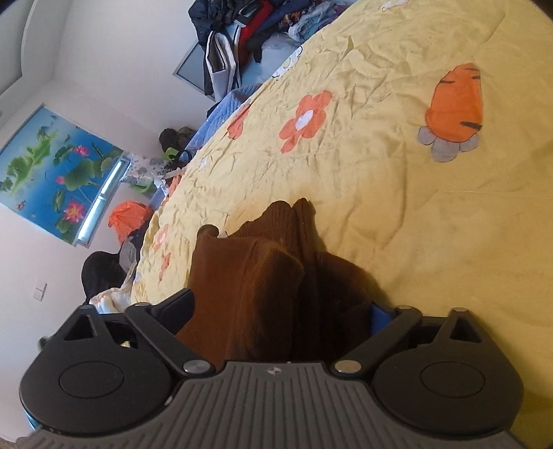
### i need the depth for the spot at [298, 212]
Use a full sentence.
The range from the camera to the spot at [298, 212] is 0.214 metres.

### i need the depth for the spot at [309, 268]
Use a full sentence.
The range from the camera to the spot at [309, 268] is 0.156 metres.

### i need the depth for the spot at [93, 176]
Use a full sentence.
The range from the camera to the spot at [93, 176] is 2.142 metres.

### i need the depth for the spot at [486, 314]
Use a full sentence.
The range from the camera to the spot at [486, 314] is 0.081 metres.

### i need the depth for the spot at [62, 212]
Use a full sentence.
The range from the camera to the spot at [62, 212] is 1.829 metres.

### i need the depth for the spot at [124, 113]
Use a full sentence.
The range from the camera to the spot at [124, 113] is 2.539 metres.

